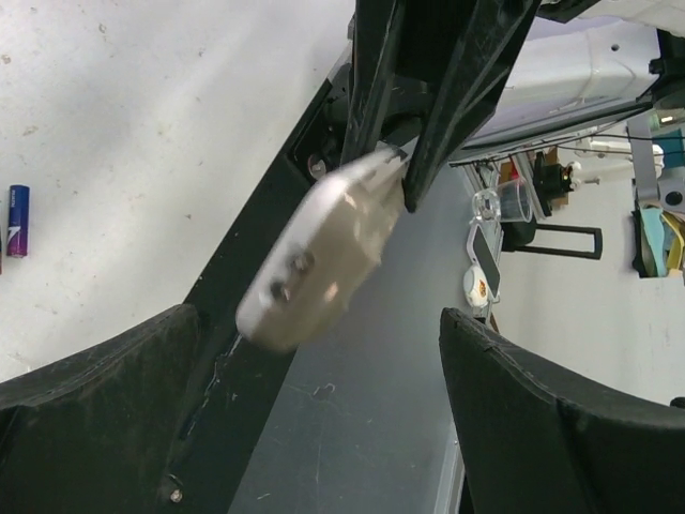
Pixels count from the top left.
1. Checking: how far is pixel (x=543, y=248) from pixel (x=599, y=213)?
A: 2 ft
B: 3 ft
B
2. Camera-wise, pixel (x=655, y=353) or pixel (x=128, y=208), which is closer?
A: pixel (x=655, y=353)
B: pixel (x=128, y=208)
B
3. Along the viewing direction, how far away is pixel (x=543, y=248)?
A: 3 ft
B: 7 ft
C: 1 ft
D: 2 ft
B
